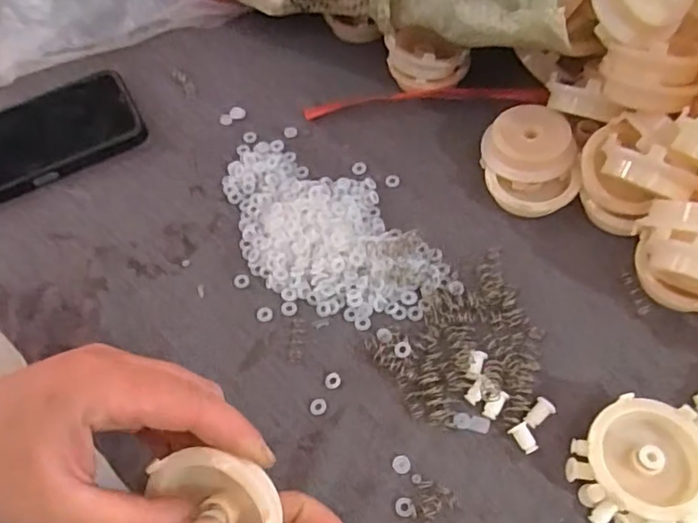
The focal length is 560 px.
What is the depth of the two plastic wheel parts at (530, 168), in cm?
36.3
